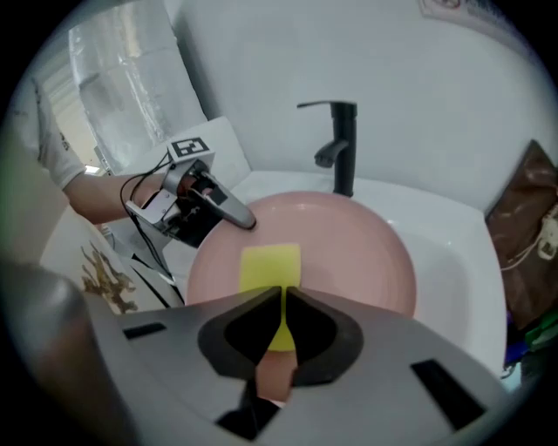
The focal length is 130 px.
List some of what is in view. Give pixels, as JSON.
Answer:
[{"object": "scrubber", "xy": [270, 272]}, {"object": "plate", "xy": [349, 253]}]

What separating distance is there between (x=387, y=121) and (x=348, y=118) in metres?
0.124

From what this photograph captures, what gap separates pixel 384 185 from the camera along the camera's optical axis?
25.6cm

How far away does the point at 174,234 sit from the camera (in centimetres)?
17.8

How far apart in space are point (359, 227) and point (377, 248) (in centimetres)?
3.8

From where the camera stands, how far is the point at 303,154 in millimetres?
361

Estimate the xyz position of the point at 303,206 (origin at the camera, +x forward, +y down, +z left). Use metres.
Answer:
(0.215, -0.027, -0.035)

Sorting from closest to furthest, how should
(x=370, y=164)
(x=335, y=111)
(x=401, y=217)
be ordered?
(x=335, y=111) → (x=401, y=217) → (x=370, y=164)

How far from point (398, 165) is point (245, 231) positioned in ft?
1.166

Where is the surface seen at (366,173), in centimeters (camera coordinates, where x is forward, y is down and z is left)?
(29.1, -12.3, -21.4)

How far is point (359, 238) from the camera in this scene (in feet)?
0.552

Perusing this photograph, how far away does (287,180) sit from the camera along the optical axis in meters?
0.376

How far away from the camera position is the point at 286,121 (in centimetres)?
31.6

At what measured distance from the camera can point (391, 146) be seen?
0.711 feet

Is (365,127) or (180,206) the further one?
(365,127)

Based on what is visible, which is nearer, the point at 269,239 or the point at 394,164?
the point at 269,239

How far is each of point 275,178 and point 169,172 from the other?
0.305 metres

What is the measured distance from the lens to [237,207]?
184 millimetres
